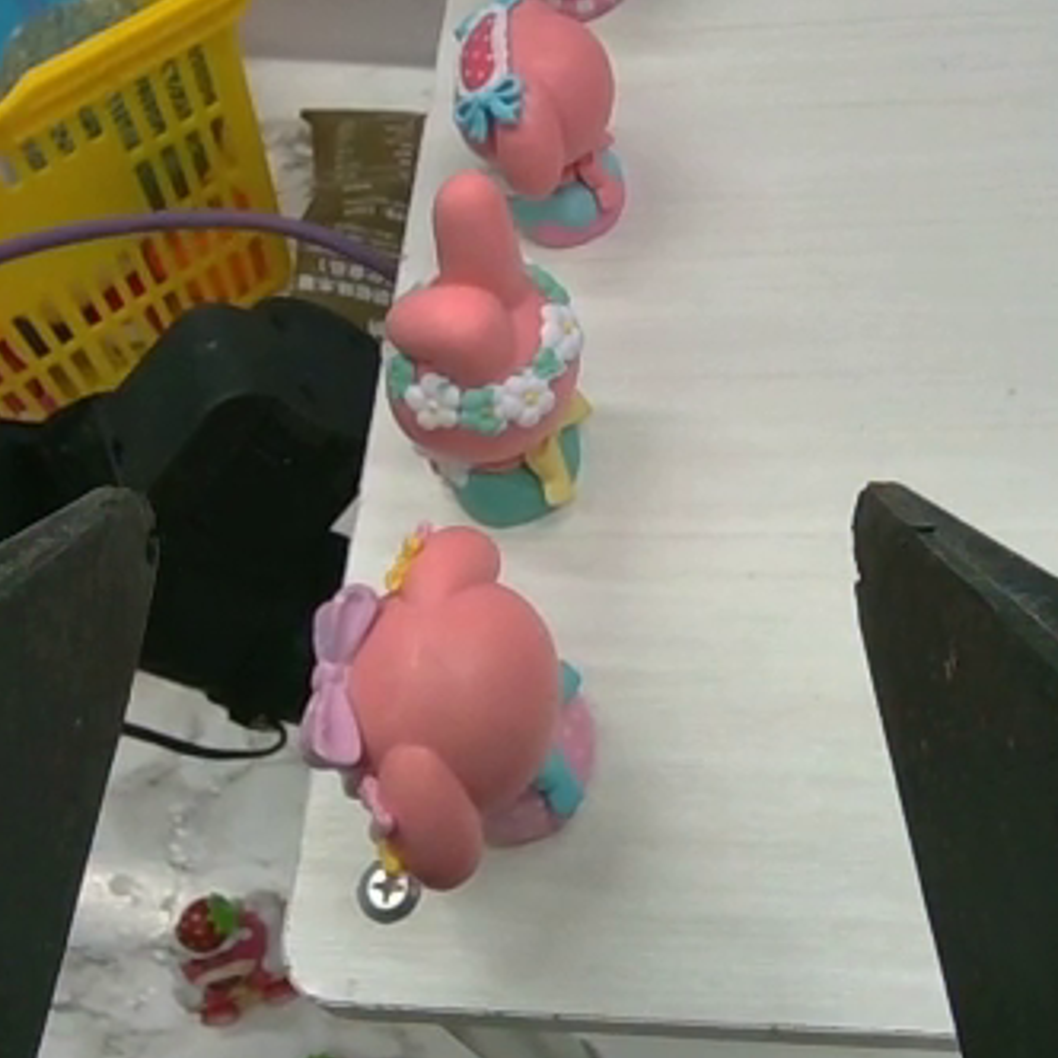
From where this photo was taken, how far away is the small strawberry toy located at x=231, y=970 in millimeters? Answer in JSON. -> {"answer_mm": 520}
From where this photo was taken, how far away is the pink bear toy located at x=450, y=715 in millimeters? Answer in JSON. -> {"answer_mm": 199}
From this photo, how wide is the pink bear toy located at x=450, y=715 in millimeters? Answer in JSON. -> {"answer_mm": 40}
